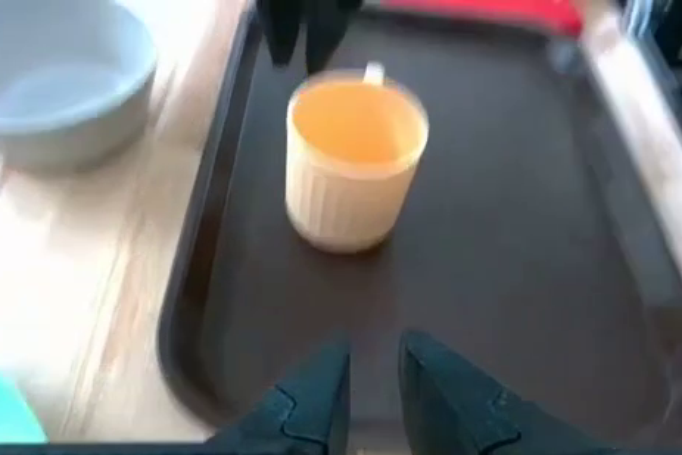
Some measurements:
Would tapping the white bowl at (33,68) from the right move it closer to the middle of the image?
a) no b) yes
a
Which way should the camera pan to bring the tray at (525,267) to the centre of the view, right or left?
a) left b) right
b
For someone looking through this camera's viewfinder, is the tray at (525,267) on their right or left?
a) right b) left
a
